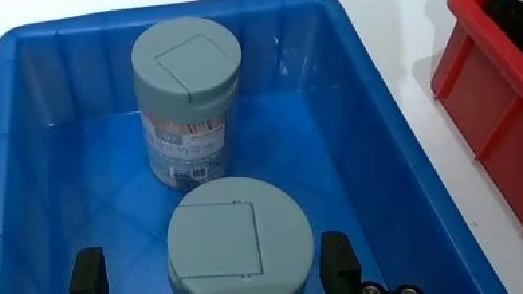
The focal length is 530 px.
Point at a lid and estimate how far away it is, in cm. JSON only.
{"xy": [240, 239], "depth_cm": 16.9}
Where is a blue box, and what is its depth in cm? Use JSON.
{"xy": [321, 130], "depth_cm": 30.0}
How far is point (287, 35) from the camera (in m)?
0.29
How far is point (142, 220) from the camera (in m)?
0.26
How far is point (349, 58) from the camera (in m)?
0.25
